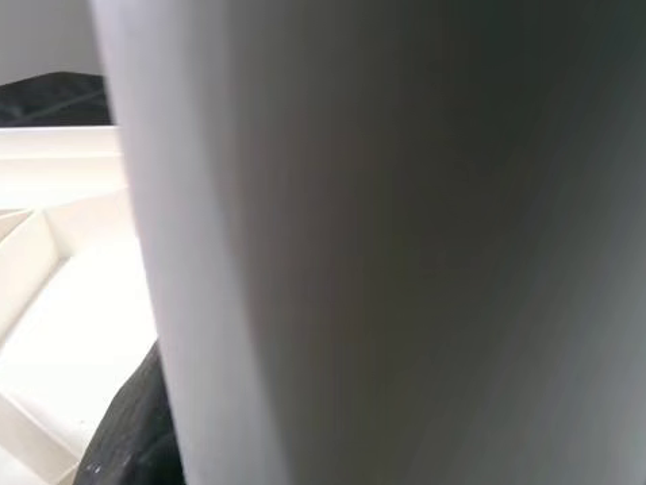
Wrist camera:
I'd like to know the distance between the spot at pixel (145, 466) and the spot at pixel (245, 160). I need it in millimeters. No need to be exact. Digits only. 36
Please tell me the depth of the spot at pixel (534, 389) as seen from the camera. I need it in millimeters. No need to be exact. Digits only. 54
I want to know how far the spot at pixel (257, 266) is from the camera. I need it in millimeters. No need to be exact. Digits only. 50
Can you measure the spot at pixel (642, 326) to the spot at pixel (257, 266), in millimeters? No need to be exact. Digits only. 40
Does the spot at pixel (145, 466) sit beyond the 30 millimetres mark from the camera? Write 1 for yes and 0 for no. 1
